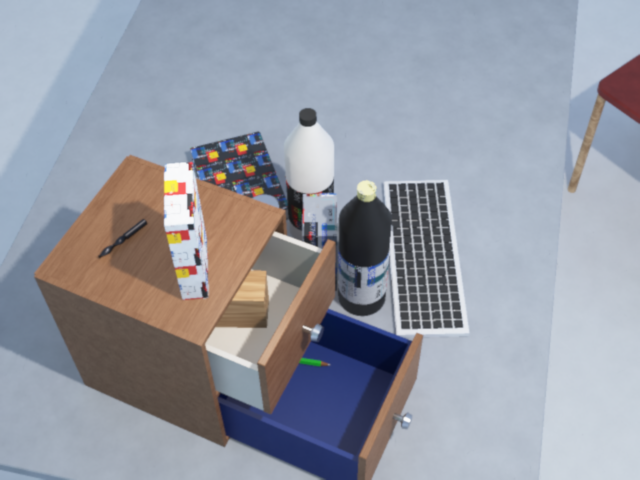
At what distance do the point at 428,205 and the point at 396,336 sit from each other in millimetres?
396

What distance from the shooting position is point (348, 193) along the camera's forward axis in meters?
1.827

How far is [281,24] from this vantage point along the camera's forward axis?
2.139 m

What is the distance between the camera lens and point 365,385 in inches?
61.21

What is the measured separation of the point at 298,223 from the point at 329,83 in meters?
0.447

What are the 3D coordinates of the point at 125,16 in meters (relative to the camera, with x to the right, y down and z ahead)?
(-0.753, -0.866, 3.511)

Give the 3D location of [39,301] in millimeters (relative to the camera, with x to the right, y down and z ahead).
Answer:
(-520, 114, 1681)

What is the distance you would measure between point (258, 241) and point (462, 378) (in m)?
0.475

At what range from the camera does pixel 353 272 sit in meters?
1.548

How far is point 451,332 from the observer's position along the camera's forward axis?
1614mm

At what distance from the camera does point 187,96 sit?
78.68 inches

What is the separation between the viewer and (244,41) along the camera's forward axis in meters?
2.105

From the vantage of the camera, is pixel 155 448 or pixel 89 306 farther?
pixel 155 448

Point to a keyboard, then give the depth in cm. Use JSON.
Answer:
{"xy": [424, 260], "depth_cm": 170.8}

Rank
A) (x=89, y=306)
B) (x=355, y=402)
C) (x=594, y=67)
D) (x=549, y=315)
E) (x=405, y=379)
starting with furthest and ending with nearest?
(x=594, y=67), (x=549, y=315), (x=355, y=402), (x=405, y=379), (x=89, y=306)

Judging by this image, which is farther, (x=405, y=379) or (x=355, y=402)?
(x=355, y=402)

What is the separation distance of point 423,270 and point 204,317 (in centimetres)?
55.7

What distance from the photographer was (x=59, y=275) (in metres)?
1.309
